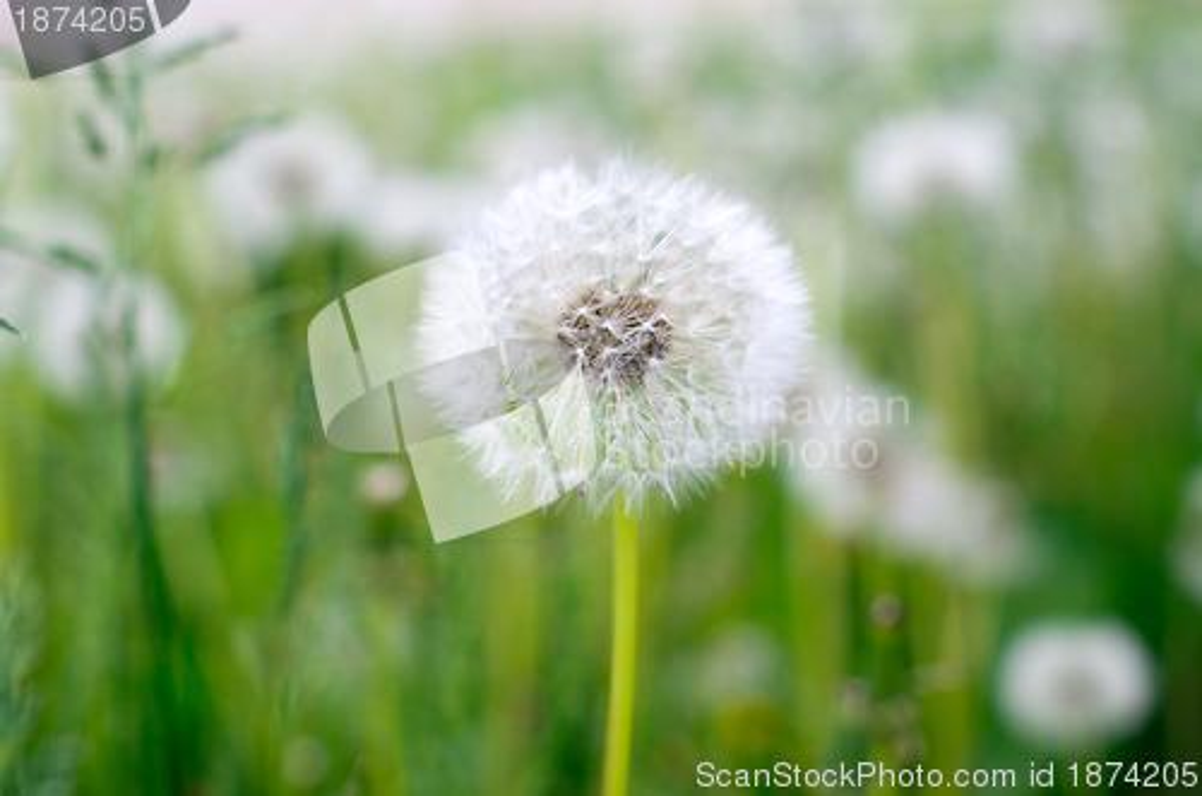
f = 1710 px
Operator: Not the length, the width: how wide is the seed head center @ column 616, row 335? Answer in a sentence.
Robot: I'd estimate 14 mm.
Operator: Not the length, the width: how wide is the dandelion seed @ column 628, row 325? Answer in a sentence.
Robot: I'd estimate 47 mm.
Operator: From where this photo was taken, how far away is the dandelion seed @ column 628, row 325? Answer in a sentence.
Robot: The dandelion seed @ column 628, row 325 sits about 213 mm away.
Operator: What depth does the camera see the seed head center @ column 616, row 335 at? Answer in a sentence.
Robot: The camera is 210 mm from the seed head center @ column 616, row 335.
